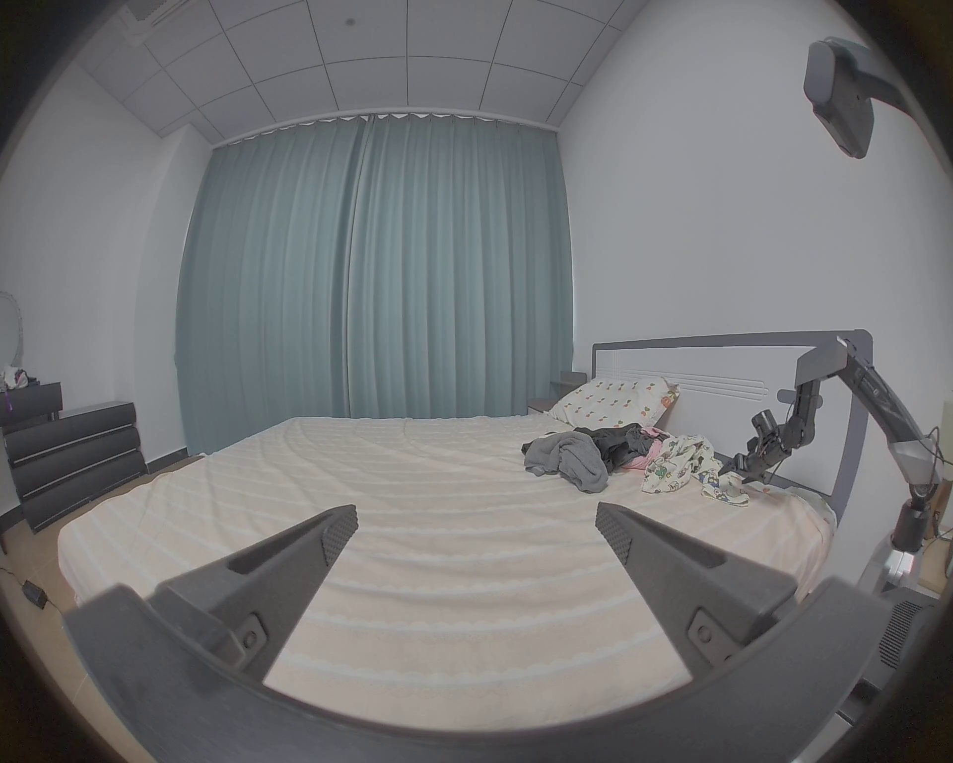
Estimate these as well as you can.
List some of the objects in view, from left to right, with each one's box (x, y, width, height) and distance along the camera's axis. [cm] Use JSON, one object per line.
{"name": "teal curtain", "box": [176, 116, 396, 336], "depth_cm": 169.2}
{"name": "gray cloth garment", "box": [524, 431, 85, 62], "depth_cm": 69.9}
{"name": "gray nightstand", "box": [528, 398, 31, 17], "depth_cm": 185.9}
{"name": "white patterned pillow", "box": [549, 377, 130, 52], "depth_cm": 122.3}
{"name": "black cloth garment", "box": [575, 423, 90, 50], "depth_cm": 71.0}
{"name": "white patterned garment", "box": [641, 435, 108, 71], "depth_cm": 66.1}

